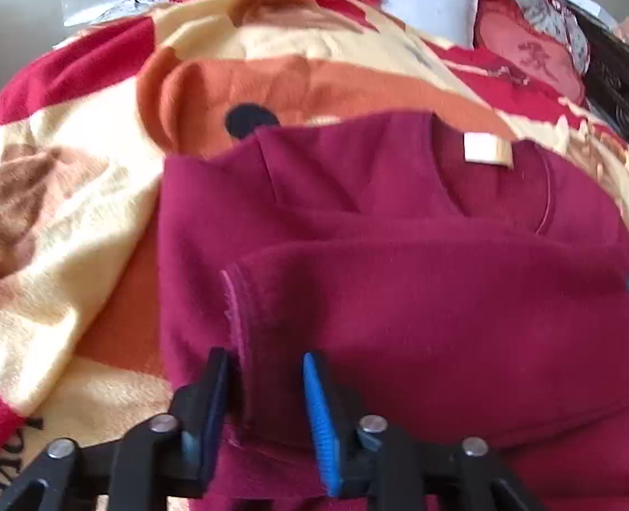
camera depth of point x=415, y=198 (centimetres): 19
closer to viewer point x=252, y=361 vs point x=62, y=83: point x=252, y=361
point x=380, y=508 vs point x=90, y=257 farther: point x=90, y=257
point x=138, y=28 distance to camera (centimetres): 21
